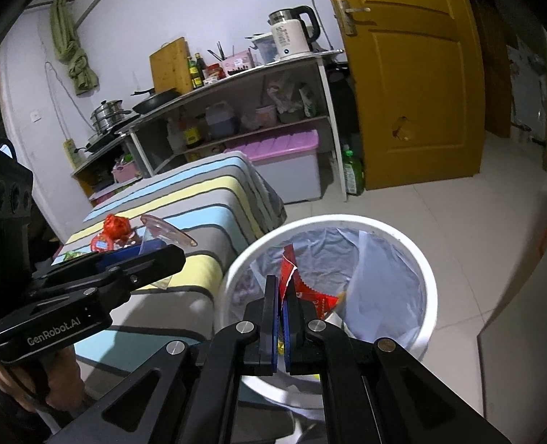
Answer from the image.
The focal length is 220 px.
<question>Pixel <179, 151> is it farther from camera than pixel <169, 324>? Return a boolean.</question>
<answer>True</answer>
<question>State how much farther from the camera pixel <428, 154> is than pixel <152, 258>.</question>
<answer>Approx. 81.3 centimeters</answer>
<question>What's the 3D distance pixel <152, 258> to pixel <438, 166>?</question>
<answer>Approx. 133.6 centimeters</answer>
<question>Tell me the distance from the camera to pixel <259, 369>.</question>
<answer>Approx. 6.4 centimeters</answer>
<question>For this image, determine the depth of pixel <372, 132>.</question>
<answer>Approx. 91.7 centimeters</answer>
<question>I need the actual distance from pixel <169, 324> to pixel <428, 154>, not the on-screen one.</question>
<answer>Approx. 127.6 centimeters</answer>
<question>Tell me the distance from the camera to pixel <438, 166>.</question>
<answer>Approx. 95.7 centimeters</answer>
